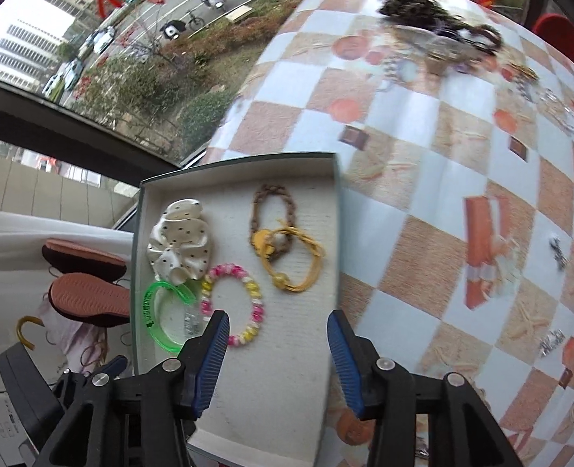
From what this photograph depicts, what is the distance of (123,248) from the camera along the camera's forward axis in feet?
2.080

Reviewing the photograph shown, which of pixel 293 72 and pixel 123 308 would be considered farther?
pixel 123 308

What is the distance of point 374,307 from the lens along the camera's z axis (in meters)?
0.186

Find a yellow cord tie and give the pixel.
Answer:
(295,270)

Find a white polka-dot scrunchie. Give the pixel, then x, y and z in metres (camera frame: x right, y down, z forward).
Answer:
[180,241], at (-0.093, 0.006, 0.204)

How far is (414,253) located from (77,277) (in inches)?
22.04

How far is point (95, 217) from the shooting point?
2.449m

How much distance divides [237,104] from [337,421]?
0.348 metres

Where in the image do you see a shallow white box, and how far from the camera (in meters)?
[283, 403], 0.189 meters

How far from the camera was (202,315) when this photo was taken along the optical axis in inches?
8.64

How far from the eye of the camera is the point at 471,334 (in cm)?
15.3

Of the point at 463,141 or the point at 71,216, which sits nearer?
the point at 463,141

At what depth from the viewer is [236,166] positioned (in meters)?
0.212

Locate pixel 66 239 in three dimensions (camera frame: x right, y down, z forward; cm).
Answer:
(-54.7, 0.0, 44.1)

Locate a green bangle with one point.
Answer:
[154, 318]

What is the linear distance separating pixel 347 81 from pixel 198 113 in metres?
1.877

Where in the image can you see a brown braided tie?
[257,212]

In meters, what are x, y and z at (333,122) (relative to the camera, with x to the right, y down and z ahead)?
(0.045, -0.106, 0.220)

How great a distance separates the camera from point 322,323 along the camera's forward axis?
0.631ft

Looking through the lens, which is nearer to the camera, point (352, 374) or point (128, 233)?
point (352, 374)

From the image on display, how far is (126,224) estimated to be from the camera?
841 millimetres

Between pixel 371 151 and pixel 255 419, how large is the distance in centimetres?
27.5
